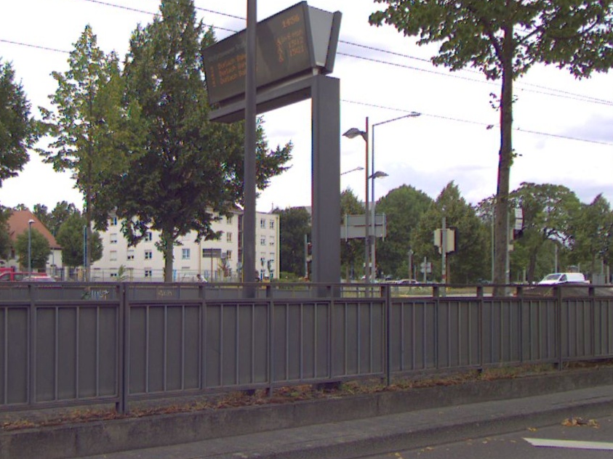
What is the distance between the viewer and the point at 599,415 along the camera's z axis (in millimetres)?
7741

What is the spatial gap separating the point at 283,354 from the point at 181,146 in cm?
2485

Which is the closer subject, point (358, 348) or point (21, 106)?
point (358, 348)

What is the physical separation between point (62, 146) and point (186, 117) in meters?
12.7

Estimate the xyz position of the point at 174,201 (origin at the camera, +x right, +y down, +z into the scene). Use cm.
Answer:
(-606, -127, 3251)

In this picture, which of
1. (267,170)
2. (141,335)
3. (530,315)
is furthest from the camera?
(267,170)

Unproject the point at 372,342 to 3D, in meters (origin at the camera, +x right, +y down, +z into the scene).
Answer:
(0.59, 1.02, 6.96)

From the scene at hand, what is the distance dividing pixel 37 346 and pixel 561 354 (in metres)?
6.60

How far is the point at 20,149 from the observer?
1036 inches

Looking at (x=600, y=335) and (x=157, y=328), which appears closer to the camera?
(x=157, y=328)

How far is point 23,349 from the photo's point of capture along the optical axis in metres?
4.61

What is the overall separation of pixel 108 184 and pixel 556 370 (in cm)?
2500

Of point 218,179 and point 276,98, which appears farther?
point 218,179

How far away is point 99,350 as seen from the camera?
5004mm

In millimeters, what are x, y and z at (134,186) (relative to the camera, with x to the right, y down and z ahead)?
(-7668, -1918, 31474)

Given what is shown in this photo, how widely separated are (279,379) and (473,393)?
2.44m

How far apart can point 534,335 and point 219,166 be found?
82.6 ft

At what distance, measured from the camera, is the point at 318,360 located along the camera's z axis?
21.4 ft

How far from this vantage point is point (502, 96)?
934 cm

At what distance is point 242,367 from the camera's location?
5.90 metres

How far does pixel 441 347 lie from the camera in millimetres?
7643

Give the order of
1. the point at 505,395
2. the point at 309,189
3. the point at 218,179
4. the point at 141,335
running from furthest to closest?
the point at 218,179 > the point at 505,395 > the point at 309,189 > the point at 141,335

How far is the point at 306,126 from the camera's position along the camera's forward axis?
6813 mm
